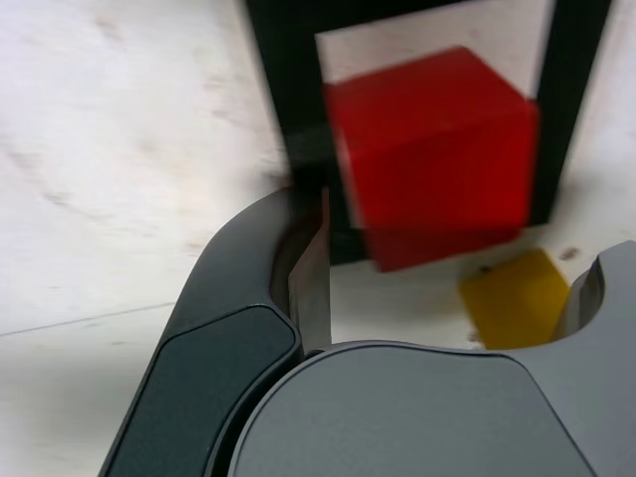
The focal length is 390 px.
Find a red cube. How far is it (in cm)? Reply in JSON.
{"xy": [433, 131], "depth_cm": 8.4}
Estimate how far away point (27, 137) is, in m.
0.11
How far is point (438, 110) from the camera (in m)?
0.09
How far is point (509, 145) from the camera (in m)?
0.09
